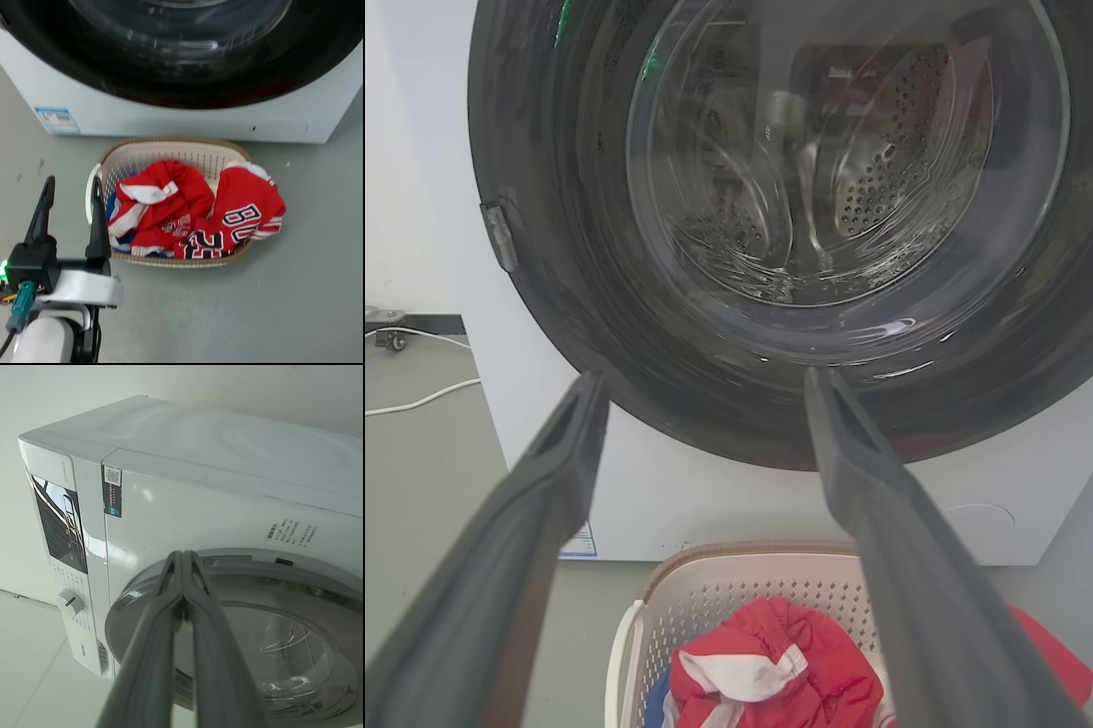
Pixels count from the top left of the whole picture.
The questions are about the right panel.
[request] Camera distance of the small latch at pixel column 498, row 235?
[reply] 33.8cm
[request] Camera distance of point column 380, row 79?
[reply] 80.8cm
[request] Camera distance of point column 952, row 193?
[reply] 39.2cm
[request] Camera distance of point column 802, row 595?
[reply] 50.4cm
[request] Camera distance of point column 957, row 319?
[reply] 40.5cm
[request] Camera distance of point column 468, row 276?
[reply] 39.6cm
